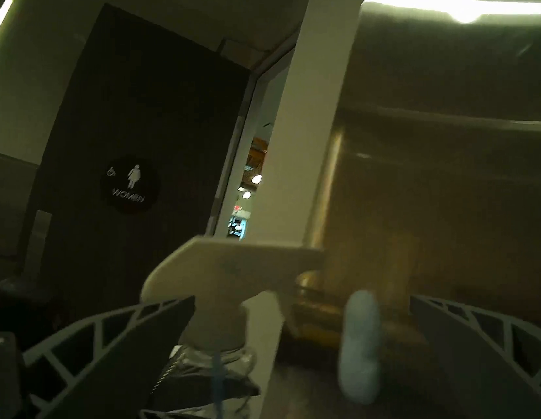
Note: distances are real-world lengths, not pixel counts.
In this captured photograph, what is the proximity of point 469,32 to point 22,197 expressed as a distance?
206.5 cm

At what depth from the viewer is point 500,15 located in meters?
0.155

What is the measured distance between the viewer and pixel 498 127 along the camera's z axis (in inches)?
5.70

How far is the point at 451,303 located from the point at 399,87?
183mm

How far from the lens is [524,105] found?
0.438ft

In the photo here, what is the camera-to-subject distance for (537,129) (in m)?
0.125

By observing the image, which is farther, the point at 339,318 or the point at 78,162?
the point at 78,162

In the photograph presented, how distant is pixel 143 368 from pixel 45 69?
2.135 metres

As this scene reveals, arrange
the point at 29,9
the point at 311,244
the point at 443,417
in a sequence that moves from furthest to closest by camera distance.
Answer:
the point at 29,9 > the point at 311,244 > the point at 443,417

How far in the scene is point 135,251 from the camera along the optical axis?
1.713m

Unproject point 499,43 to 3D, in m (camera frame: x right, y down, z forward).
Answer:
(0.128, -0.095, 0.152)

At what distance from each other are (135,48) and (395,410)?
6.480 feet

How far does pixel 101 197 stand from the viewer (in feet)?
5.369

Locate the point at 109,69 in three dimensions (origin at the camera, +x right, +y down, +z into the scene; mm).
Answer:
(-852, -729, 1622)

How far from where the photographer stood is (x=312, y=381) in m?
0.221

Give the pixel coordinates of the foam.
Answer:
(361, 349)

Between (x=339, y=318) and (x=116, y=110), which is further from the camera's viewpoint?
(x=116, y=110)

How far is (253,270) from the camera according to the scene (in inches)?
6.64
